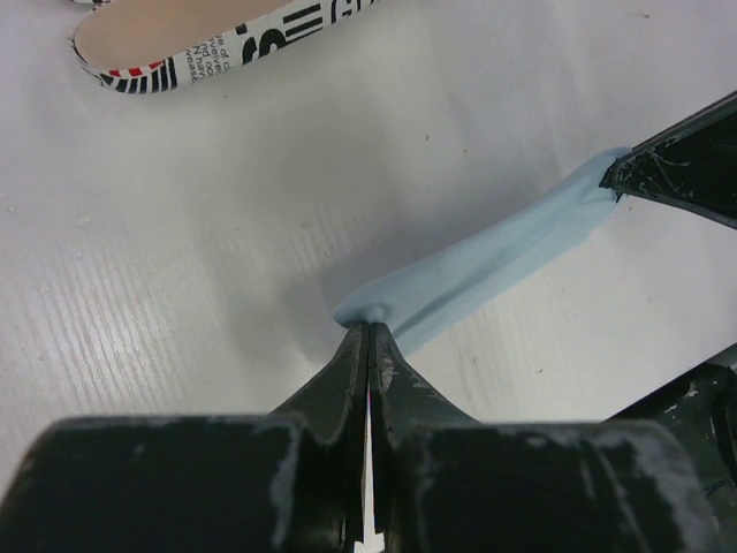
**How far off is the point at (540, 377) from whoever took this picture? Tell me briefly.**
Close to 231 millimetres.

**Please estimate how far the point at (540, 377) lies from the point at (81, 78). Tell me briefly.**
238 millimetres

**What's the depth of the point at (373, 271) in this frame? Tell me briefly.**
199 millimetres, roughly.

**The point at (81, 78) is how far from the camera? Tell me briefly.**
Roughly 159 millimetres.

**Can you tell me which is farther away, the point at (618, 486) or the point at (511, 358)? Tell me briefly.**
Farther: the point at (511, 358)

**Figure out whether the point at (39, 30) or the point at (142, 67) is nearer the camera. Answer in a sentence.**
That's the point at (142, 67).

